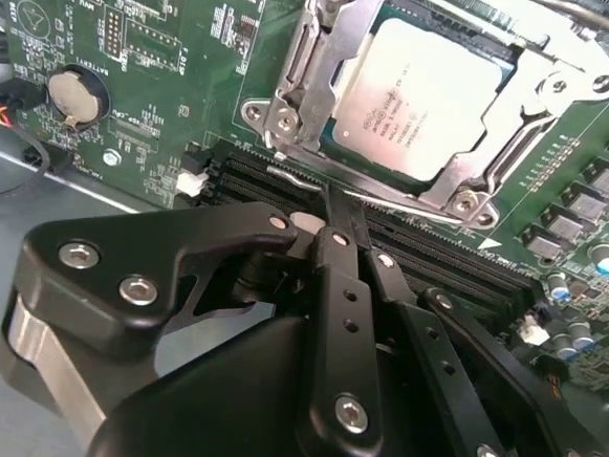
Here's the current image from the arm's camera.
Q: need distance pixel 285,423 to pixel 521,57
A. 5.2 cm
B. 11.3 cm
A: B. 11.3 cm
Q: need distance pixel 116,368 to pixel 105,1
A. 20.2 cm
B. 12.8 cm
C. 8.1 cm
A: B. 12.8 cm
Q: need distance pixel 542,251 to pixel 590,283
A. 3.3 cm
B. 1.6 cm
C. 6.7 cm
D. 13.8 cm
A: A. 3.3 cm
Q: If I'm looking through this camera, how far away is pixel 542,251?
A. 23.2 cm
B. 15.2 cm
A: B. 15.2 cm
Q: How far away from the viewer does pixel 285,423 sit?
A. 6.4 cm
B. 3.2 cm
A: A. 6.4 cm
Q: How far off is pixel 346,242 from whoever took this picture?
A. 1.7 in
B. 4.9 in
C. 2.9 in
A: B. 4.9 in
